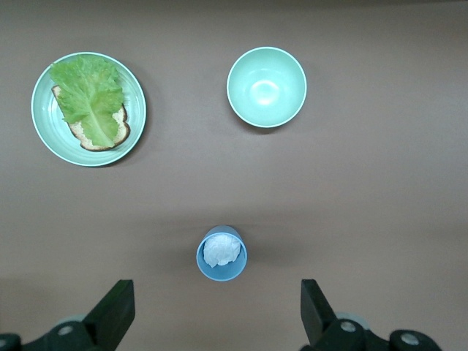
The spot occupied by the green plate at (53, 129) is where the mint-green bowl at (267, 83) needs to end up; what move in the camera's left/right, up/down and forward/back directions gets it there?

15.1in to the left, then 3.3in down, then 0.4in back

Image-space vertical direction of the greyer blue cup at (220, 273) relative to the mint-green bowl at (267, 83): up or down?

down

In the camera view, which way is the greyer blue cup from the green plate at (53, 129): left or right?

right

